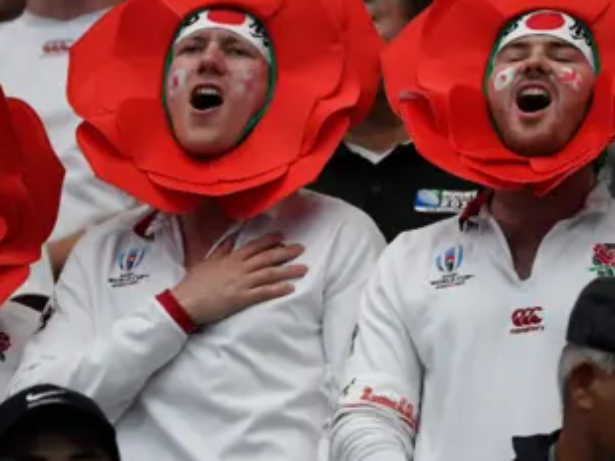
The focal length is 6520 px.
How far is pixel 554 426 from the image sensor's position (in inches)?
567

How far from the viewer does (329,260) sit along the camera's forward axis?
15735 mm

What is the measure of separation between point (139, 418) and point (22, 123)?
1158mm

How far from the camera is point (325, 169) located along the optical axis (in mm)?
17062

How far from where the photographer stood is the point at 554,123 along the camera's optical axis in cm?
1520

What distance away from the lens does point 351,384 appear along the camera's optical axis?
48.7 ft

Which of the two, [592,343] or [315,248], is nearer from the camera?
[592,343]

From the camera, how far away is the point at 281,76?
16297 millimetres

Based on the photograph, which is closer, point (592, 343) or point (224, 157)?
point (592, 343)

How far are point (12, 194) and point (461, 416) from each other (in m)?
2.03

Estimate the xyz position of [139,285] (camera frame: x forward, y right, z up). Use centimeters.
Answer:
(1586, -41, -13)

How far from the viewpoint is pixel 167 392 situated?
50.9ft

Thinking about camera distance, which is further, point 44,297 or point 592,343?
point 44,297

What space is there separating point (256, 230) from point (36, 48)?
2954mm

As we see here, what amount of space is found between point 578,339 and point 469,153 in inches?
91.1

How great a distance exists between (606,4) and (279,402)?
48.7 inches

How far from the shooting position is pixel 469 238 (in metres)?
15.2

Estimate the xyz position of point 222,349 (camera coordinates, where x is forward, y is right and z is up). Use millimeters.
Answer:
(15495, -202, -282)

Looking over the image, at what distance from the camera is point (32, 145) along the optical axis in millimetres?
16412

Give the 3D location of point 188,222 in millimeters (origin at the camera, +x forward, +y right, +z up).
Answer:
(16112, -293, 20)

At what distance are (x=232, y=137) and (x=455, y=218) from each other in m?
0.85
